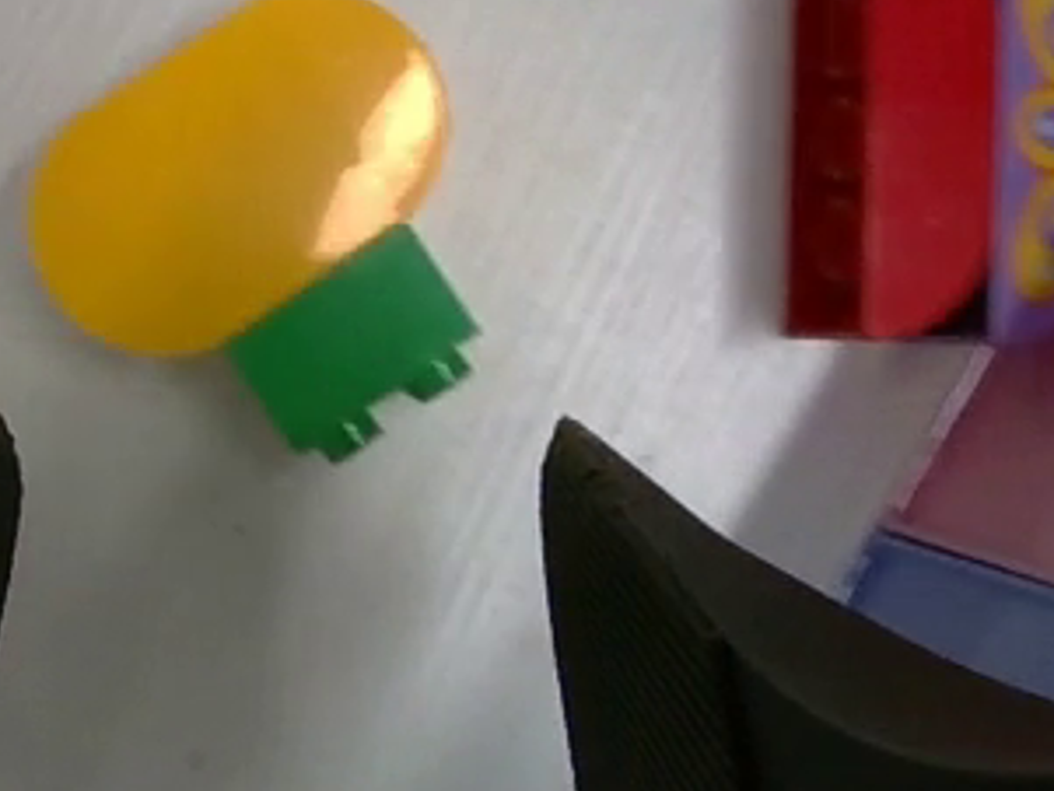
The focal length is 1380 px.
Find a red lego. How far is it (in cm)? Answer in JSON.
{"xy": [894, 1], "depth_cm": 19.9}
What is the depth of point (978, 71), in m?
0.199
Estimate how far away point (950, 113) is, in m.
0.199
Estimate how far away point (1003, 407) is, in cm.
21.3
